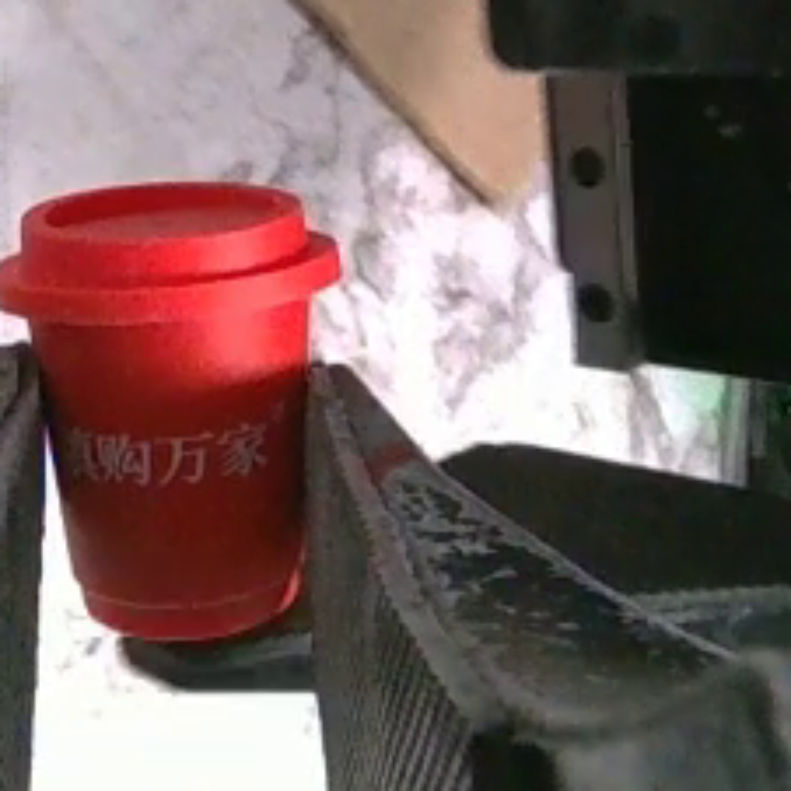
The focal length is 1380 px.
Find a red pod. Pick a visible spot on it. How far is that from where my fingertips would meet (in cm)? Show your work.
Where the fingertips would meet: at (141, 387), depth ≈ 15.0 cm
Red pod: at (166, 295), depth ≈ 13.2 cm
Ahead = object depth − fingertip depth = 13.2 − 15.0 = -1.8 cm
Right of the fingertips ≈ 0.3 cm
Down from the fingertips ≈ -1.1 cm
Straight-line distance = √(ahead² + right² + down²) = √((-1.8)² + 0.3² + (-1.1)²) = 2.1 cm
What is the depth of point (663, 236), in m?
0.194
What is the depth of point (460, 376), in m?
0.449
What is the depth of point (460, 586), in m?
0.085
